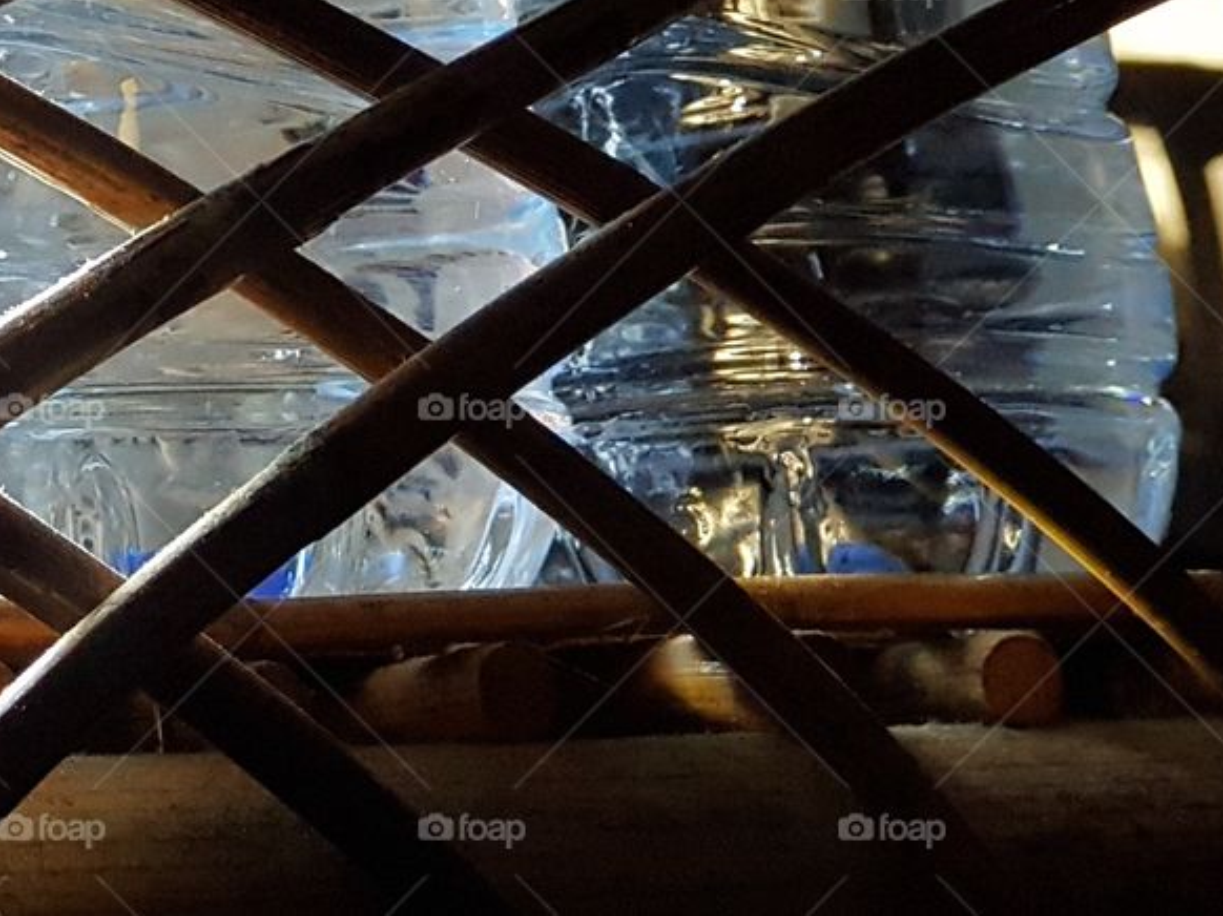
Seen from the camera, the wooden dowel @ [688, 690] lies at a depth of 420 mm.
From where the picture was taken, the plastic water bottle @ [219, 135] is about 556 mm away.
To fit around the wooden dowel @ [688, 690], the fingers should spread 12 mm.
